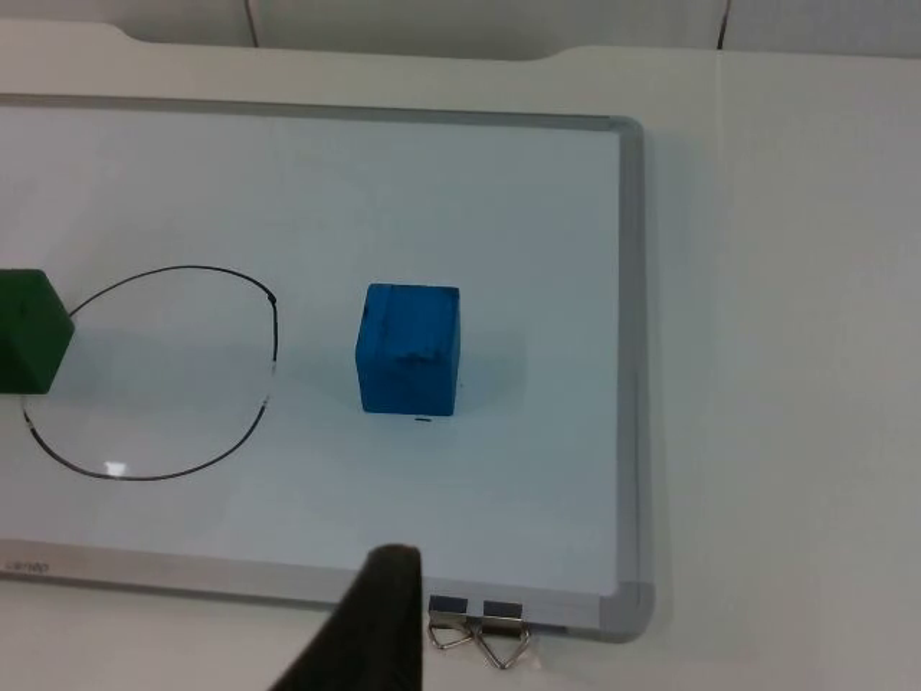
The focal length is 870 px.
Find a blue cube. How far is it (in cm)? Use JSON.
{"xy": [409, 349], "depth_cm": 44.2}
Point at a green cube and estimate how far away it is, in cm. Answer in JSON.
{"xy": [29, 333], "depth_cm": 48.0}
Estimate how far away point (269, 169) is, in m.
0.625
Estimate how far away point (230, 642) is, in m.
0.405
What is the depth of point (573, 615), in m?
0.402
